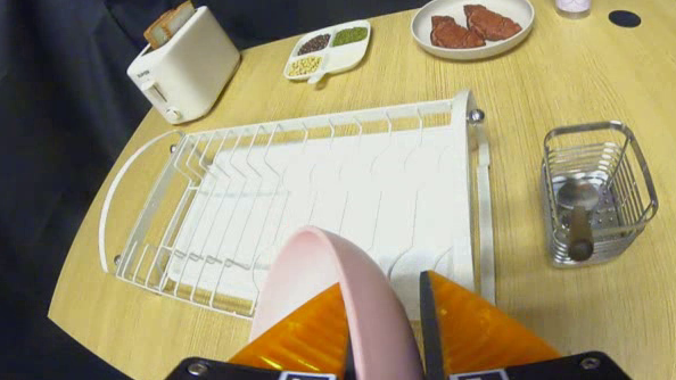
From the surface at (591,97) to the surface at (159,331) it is 61.6 cm.
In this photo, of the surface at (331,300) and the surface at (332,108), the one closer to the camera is the surface at (331,300).
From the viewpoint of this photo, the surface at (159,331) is 40.6 cm away.
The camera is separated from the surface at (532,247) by 28.9 cm.
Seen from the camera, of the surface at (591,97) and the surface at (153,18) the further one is the surface at (153,18).
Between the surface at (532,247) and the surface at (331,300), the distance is 23.1 cm.
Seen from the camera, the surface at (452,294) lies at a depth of 12.8 cm.
